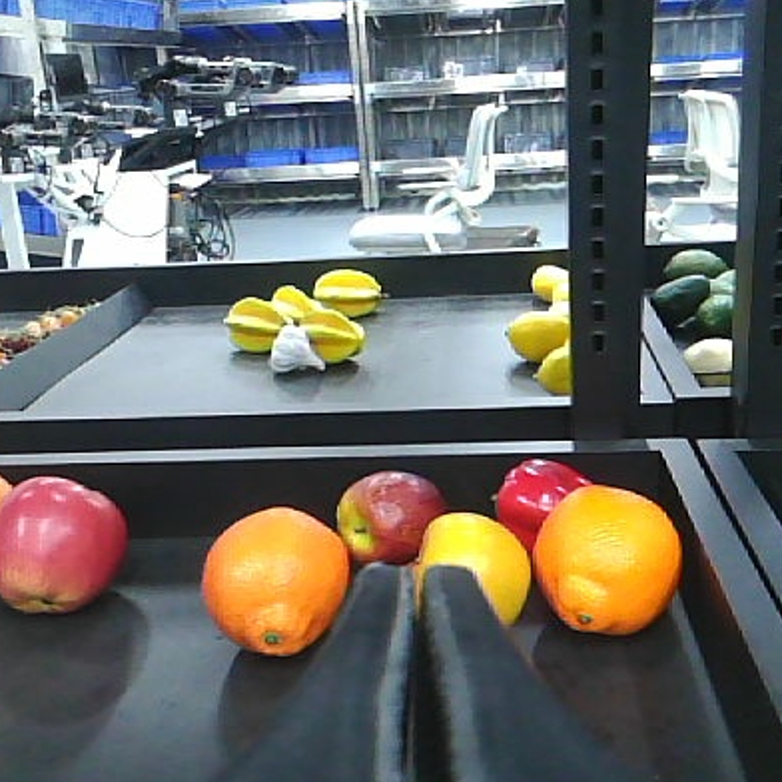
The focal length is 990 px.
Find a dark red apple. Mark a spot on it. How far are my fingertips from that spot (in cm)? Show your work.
Where the fingertips would meet: at (423, 633), depth ≈ 12.0 cm
Dark red apple: at (56, 533), depth ≈ 67.4 cm
Ahead = object depth - fingertip depth = 67.4 - 12.0 = 55.4 cm
Right of the fingertips ≈ -24.7 cm
Down from the fingertips ≈ 7.0 cm
Distance = √(ahead² + right² + down²) = √(55.4² + (-24.7)² + 7.0²) = 61.1 cm
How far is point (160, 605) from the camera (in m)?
0.71
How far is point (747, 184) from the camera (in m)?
0.74
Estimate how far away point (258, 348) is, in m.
1.30
